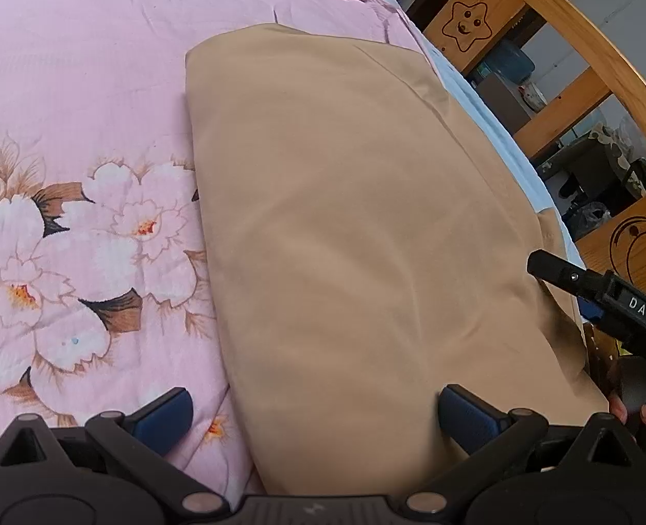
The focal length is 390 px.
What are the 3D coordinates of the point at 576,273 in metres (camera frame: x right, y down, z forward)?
(0.165, 0.004, 0.208)

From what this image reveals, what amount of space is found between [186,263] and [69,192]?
76 millimetres

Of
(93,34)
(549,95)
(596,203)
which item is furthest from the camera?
(549,95)

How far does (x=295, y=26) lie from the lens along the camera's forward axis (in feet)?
1.205

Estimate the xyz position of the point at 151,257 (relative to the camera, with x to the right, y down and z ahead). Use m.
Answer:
(-0.083, -0.004, 0.172)

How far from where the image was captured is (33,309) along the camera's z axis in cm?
13.1

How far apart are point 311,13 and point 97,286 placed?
41.5 centimetres

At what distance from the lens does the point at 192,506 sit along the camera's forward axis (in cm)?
5.4

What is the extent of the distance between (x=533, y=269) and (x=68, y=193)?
276mm

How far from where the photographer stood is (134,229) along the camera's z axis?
17.4cm

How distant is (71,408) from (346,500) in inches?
4.89

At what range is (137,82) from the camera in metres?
0.221

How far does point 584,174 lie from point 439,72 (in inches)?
67.16

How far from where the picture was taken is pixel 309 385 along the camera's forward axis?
0.112m

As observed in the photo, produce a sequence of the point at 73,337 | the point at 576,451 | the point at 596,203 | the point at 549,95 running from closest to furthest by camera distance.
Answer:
the point at 576,451, the point at 73,337, the point at 596,203, the point at 549,95

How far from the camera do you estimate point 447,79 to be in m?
0.489

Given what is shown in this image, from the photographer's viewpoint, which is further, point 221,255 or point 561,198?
point 561,198

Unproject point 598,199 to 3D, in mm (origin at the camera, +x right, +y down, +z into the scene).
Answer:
(1463, -372, 1631)

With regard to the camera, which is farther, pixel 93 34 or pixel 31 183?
pixel 93 34

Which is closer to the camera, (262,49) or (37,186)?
(37,186)

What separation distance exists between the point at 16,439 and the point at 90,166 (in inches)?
6.15

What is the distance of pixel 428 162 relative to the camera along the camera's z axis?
172 mm

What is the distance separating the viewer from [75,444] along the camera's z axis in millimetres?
73
